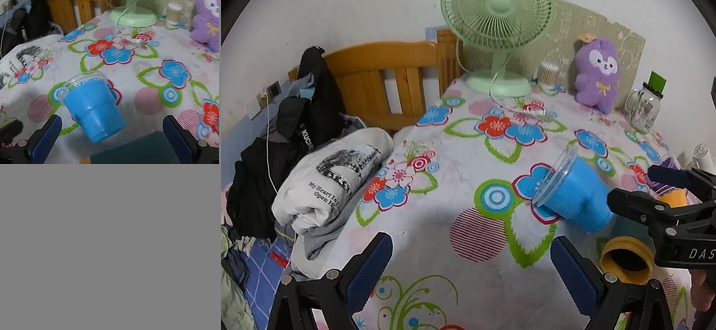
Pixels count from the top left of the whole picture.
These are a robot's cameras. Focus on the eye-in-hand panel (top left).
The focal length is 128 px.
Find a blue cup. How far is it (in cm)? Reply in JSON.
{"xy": [92, 106], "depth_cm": 14.3}
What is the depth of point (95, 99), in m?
0.146
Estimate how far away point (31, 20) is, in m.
0.626
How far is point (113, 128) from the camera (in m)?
0.139
